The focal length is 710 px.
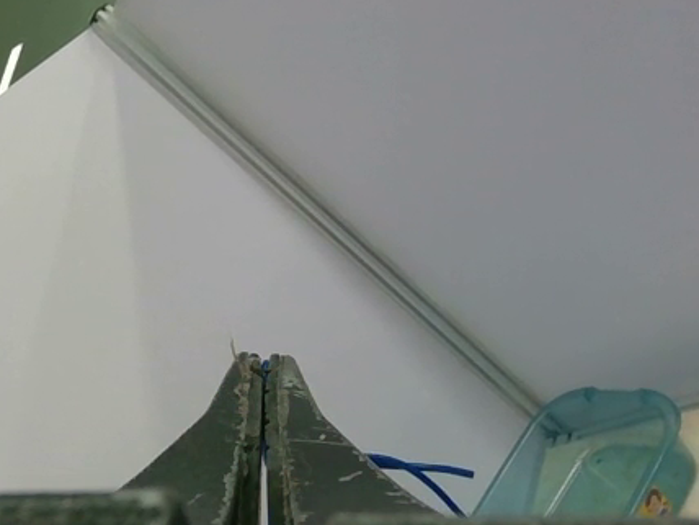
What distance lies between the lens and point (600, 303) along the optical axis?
3.257ft

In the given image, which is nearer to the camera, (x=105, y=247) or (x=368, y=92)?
(x=105, y=247)

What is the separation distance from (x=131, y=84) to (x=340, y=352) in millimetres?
489

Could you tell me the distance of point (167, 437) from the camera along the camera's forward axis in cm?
9.4

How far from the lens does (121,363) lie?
0.810 metres

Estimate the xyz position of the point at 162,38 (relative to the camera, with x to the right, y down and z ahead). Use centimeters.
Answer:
(-26.9, -32.0, 99.3)

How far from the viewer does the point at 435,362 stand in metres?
1.107

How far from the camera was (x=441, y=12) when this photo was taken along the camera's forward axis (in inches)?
32.35

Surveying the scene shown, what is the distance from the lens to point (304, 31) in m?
0.903

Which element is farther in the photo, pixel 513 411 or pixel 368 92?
pixel 513 411

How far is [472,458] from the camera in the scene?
1071 mm

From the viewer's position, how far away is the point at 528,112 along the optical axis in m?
0.859

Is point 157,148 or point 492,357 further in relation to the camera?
point 492,357

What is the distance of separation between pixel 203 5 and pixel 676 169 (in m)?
0.615

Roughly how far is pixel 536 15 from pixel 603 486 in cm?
61.3

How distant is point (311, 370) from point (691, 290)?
49.0cm

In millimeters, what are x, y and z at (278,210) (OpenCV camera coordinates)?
(-109, -77, 1053)

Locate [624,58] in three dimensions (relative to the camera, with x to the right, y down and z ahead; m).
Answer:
(0.284, -0.213, 0.779)

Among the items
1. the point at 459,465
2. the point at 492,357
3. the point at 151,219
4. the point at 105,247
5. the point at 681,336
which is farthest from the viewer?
the point at 492,357

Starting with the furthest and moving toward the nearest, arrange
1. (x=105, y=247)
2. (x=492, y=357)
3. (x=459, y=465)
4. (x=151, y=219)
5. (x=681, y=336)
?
(x=492, y=357) > (x=459, y=465) > (x=681, y=336) > (x=151, y=219) > (x=105, y=247)

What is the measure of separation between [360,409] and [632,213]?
854 mm

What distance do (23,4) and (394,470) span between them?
3.962 meters

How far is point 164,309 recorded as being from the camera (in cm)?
87.2
